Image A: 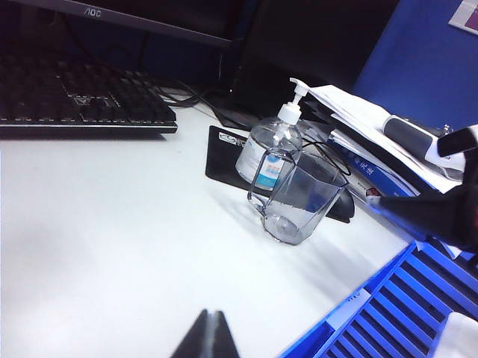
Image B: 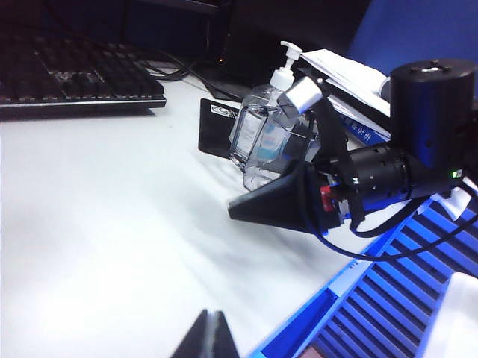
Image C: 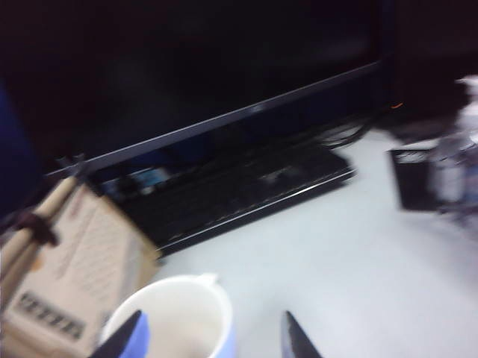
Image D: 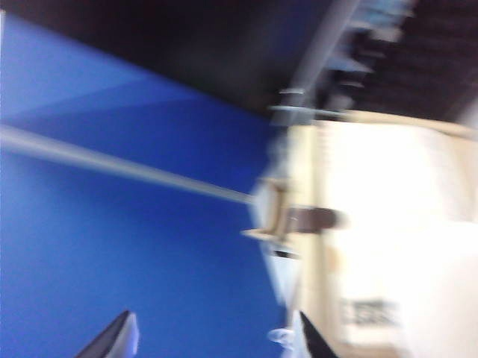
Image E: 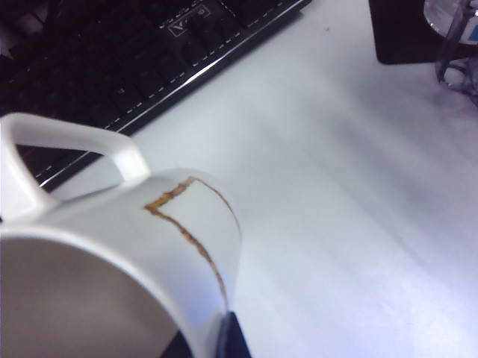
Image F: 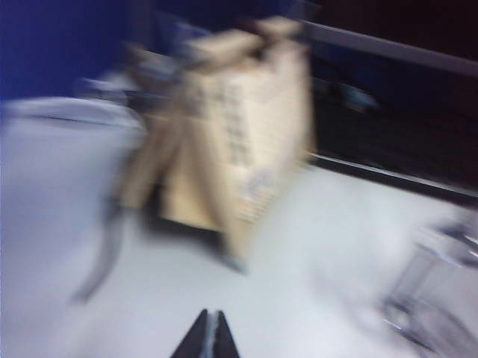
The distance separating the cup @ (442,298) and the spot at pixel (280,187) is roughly 16.8cm.
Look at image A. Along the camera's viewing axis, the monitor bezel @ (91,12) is 44.1cm out.
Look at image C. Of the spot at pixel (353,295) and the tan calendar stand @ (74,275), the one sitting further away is the spot at pixel (353,295).
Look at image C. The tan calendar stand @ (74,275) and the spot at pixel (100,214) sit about 8.6cm from each other.
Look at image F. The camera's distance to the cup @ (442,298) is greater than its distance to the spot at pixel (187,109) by 8.0cm.
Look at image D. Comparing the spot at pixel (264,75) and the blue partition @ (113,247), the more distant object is the blue partition @ (113,247).
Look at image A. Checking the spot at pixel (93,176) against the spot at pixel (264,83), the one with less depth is the spot at pixel (93,176).
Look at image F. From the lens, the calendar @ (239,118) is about 24.7cm away.
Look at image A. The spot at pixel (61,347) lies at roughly 22.7cm from the camera.
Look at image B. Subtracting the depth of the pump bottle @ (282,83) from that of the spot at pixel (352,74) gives 21.6cm.
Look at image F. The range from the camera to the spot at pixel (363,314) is 26.0cm.
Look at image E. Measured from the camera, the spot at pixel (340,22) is 34.6cm away.
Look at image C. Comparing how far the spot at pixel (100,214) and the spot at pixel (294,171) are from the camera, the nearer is the spot at pixel (100,214).
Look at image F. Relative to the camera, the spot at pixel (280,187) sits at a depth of 32.8cm.
